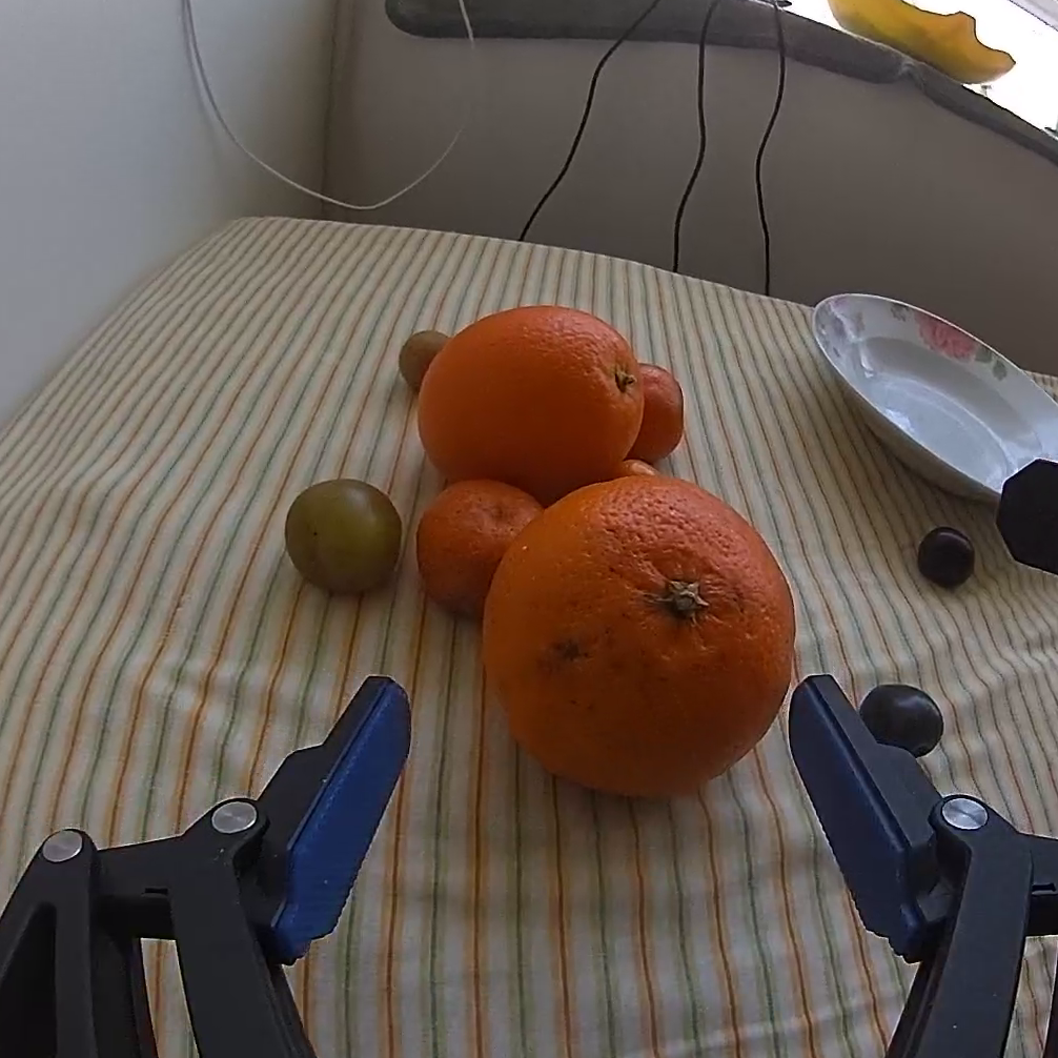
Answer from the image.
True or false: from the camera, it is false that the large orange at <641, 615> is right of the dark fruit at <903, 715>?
true
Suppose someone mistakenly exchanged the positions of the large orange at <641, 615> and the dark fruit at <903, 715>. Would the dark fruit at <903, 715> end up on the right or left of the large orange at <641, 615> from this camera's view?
left
